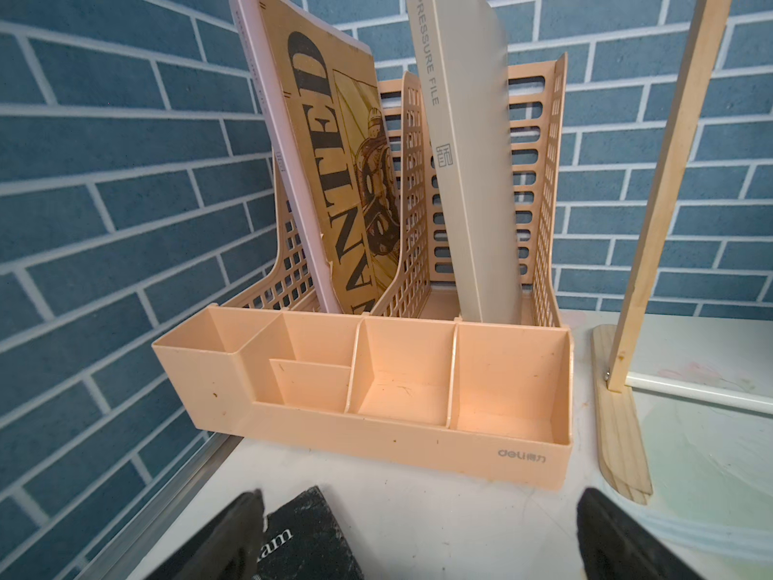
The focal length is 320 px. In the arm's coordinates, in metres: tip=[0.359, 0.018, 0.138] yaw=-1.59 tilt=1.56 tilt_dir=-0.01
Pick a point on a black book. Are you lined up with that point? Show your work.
Black book: pixel (295, 542)
Spot straight below the gripper: below the picture
Offset right in the picture ≈ -0.083 m
Offset up in the picture ≈ 0.060 m
Picture right, in the arm's axes = (cos(yaw), sin(yaw)) = (cos(-1.59), sin(-1.59)) = (-0.019, -1.000)
Picture up, in the arm's axes = (-sin(yaw), cos(yaw)) = (1.000, -0.019)
Move = offset right × picture right + offset up × picture up = -0.083 × (-0.019, -1.000) + 0.060 × (1.000, -0.019) = (0.062, 0.082) m
Target = tip + move = (0.359, 0.018) + (0.062, 0.082) = (0.421, 0.100) m
Distance to move = √(0.062² + 0.082²) = 0.103 m
Lined up (within 0.02 m)? 0.103 ≥ 0.02, so no
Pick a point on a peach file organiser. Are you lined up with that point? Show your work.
Peach file organiser: pixel (377, 443)
Spot straight below the gripper: below the picture
Offset right in the picture ≈ -0.036 m
Offset up in the picture ≈ 0.116 m
Picture right, in the arm's axes = (cos(yaw), sin(yaw)) = (cos(-1.59), sin(-1.59)) = (-0.019, -1.000)
Picture up, in the arm's axes = (-sin(yaw), cos(yaw)) = (1.000, -0.019)
Move = offset right × picture right + offset up × picture up = -0.036 × (-0.019, -1.000) + 0.116 × (1.000, -0.019) = (0.117, 0.034) m
Target = tip + move = (0.359, 0.018) + (0.117, 0.034) = (0.476, 0.052) m
Distance to move = √(0.117² + 0.034²) = 0.122 m
Lined up (within 0.02 m)? 0.122 ≥ 0.02, so no
